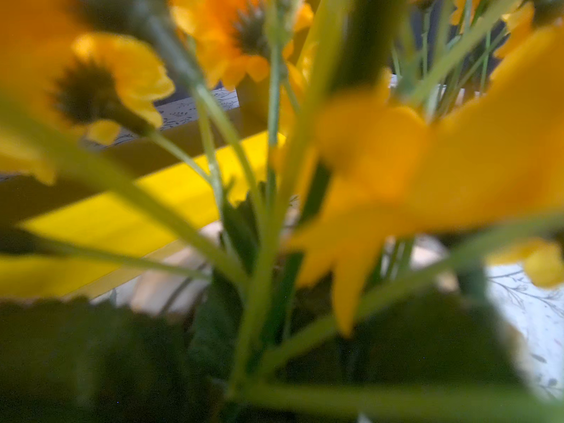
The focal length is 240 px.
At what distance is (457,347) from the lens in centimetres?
6.7

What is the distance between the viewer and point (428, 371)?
6.9 cm

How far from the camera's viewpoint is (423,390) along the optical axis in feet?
0.222

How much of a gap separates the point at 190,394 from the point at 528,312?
6.54 inches

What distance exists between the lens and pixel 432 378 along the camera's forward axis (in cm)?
6.8

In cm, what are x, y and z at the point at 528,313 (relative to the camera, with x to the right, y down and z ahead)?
(13.2, 5.1, 11.5)

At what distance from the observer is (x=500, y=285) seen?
0.417 ft

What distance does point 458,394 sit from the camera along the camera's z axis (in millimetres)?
62

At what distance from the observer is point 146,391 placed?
75 mm

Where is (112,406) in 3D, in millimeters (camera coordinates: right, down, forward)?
(-43, 47, 65)

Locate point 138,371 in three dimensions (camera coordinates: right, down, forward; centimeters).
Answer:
(-4.1, 4.3, 7.2)

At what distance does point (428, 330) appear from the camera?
2.86 inches

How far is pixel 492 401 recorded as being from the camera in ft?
0.182
